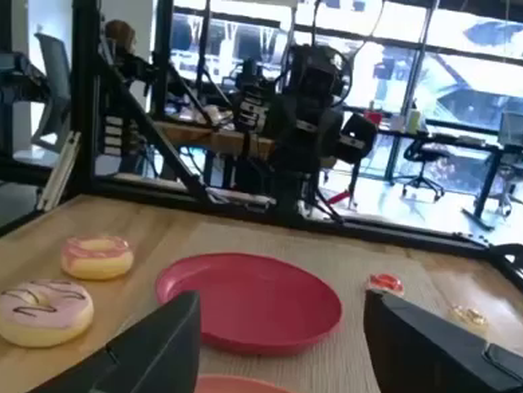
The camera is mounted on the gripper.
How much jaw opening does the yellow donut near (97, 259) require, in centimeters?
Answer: 7.6 centimeters
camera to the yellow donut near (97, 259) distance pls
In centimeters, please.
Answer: 48.1 centimeters
